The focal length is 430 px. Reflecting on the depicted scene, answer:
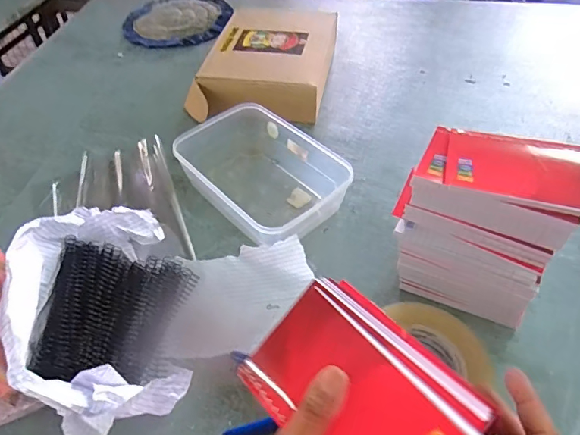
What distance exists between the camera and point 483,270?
41.8cm

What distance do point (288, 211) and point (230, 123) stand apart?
0.547ft

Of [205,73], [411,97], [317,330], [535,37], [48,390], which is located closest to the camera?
[317,330]

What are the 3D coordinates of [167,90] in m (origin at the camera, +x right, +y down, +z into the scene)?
(-0.233, -0.242, 0.811)

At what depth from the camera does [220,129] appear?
64.5 cm

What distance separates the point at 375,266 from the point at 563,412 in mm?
236

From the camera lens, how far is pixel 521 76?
828 millimetres

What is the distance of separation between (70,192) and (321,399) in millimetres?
575

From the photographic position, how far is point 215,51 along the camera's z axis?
2.547 feet

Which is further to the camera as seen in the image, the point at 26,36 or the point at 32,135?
the point at 26,36

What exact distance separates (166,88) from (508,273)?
66.9 cm

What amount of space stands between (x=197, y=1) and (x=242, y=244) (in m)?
0.813

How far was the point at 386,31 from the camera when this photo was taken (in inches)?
38.82

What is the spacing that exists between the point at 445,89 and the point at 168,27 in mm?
640

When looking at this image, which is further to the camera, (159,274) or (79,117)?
(79,117)

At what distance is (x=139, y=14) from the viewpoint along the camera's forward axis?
105.1 cm

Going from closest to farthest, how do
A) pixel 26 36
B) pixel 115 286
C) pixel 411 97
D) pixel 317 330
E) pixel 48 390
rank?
pixel 317 330 → pixel 48 390 → pixel 115 286 → pixel 411 97 → pixel 26 36

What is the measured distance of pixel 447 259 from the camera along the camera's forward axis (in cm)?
43.5

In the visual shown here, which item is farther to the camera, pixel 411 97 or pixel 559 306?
pixel 411 97

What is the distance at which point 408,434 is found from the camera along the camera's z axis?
0.238m

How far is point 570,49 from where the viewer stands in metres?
0.896

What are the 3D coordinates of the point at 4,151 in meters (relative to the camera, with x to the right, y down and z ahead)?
(-0.481, -0.110, 0.708)

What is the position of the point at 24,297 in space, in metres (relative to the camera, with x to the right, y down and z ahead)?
(-0.262, 0.079, 0.417)
